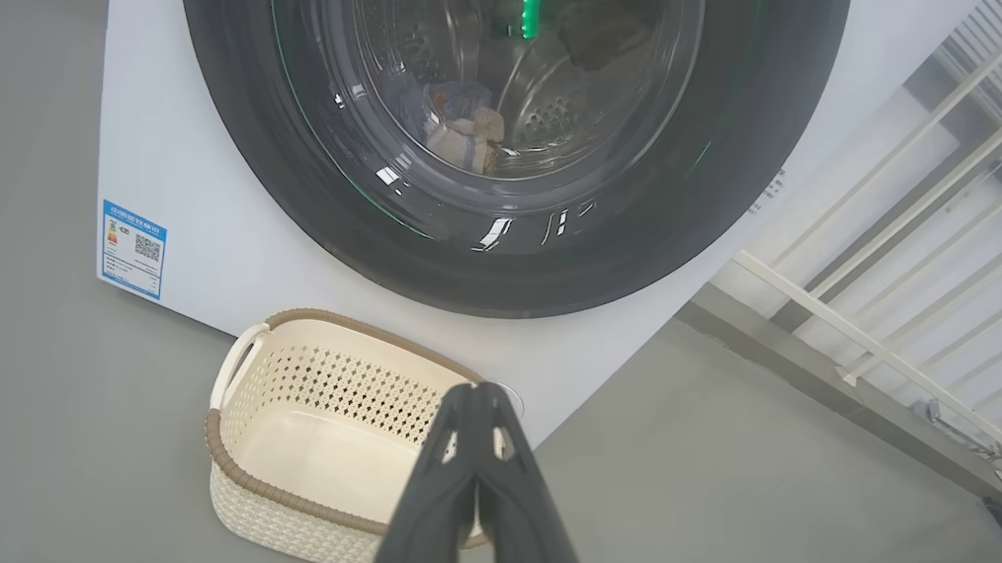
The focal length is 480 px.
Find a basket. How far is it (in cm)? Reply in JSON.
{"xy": [324, 404], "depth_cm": 57.8}
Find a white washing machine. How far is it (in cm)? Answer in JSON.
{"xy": [452, 195], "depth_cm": 45.6}
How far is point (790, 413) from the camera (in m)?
1.35
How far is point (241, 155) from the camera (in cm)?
41.0
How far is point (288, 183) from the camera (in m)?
0.41
